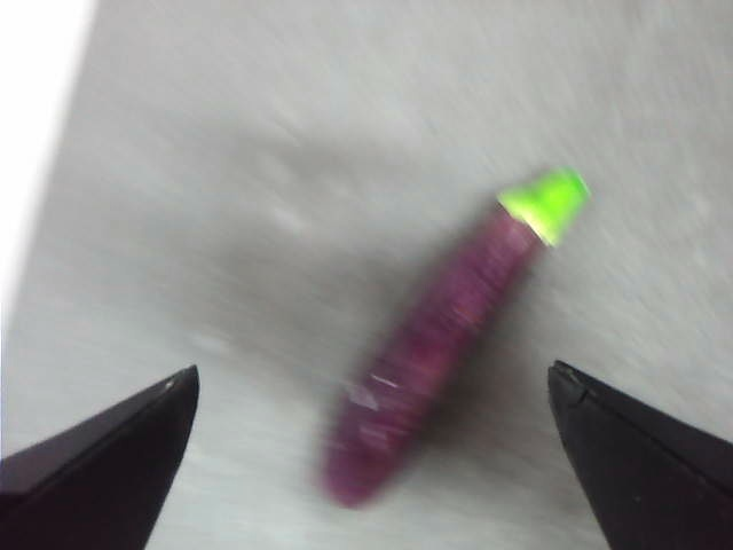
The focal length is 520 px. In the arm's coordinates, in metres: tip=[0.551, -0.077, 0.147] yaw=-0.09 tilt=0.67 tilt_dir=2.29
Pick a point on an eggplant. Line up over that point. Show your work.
Eggplant: pixel (441, 332)
Spot straight below the gripper: (512, 353)
Error right in the picture ≈ -0.022 m
Error up in the picture ≈ 0.010 m
Picture right, in the arm's axes = (cos(yaw), sin(yaw)) = (cos(-0.09), sin(-0.09)) = (0.996, -0.090)
Picture up, in the arm's axes = (-sin(yaw), cos(yaw)) = (0.090, 0.996)
Move = error right × picture right + error up × picture up = -0.022 × (0.996, -0.090) + 0.010 × (0.090, 0.996) = (-0.021, 0.012) m
Goal = tip + move = (0.551, -0.077) + (-0.021, 0.012) = (0.530, -0.065) m
Distance to move = √((-0.021)² + 0.012²) = 0.024 m
Lined up before the move (within 0.02 m)? 0.024 ≥ 0.02, so no
